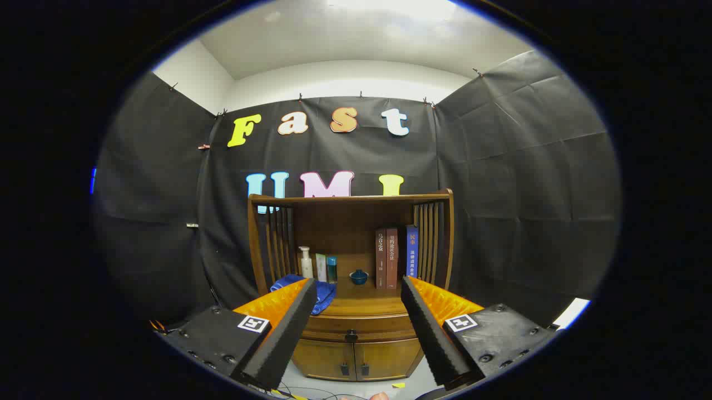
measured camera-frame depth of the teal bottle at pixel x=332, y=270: 26.2 inches.
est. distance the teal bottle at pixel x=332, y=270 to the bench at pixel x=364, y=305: 8.6 inches.
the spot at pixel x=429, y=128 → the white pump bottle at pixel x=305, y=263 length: 53.8 inches.
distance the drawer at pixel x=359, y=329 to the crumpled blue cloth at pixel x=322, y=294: 6.6 inches.
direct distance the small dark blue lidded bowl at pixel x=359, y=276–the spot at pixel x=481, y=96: 56.3 inches.
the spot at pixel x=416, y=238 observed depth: 23.4 inches.
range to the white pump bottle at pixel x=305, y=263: 26.0 inches.
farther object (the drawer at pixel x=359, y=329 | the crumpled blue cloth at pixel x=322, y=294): The crumpled blue cloth.
